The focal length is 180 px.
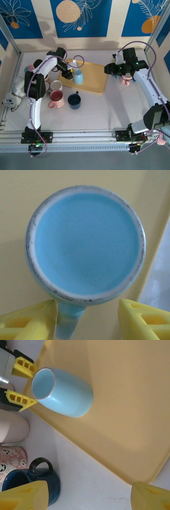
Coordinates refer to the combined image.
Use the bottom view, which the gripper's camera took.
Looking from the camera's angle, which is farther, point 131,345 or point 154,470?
point 131,345

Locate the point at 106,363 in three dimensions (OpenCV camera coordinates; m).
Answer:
(0.044, -0.124, 0.355)

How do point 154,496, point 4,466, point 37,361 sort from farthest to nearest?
1. point 37,361
2. point 4,466
3. point 154,496

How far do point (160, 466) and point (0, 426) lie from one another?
318mm

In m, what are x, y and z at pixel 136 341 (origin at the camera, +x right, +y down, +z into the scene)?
(0.097, -0.157, 0.327)

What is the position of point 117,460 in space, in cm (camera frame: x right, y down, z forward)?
(5.9, 6.5, 31.8)

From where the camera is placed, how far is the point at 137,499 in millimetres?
82

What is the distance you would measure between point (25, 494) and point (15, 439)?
375mm

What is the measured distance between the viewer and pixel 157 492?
76 mm

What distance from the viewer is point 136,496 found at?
8.5 centimetres

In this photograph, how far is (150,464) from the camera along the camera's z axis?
0.942 ft

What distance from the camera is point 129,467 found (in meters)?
0.30

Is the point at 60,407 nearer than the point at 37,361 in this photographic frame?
Yes

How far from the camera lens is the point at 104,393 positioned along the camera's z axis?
34.9 cm

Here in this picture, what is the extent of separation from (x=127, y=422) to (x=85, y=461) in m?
0.12

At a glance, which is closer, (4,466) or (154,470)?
(154,470)

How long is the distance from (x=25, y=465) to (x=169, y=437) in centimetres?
33.0

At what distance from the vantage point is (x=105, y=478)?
12.97 inches

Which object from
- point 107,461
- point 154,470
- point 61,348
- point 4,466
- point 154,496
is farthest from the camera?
point 61,348

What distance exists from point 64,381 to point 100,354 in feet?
0.39

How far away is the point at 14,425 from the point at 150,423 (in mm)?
294

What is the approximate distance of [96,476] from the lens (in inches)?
13.38

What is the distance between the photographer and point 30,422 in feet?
1.50
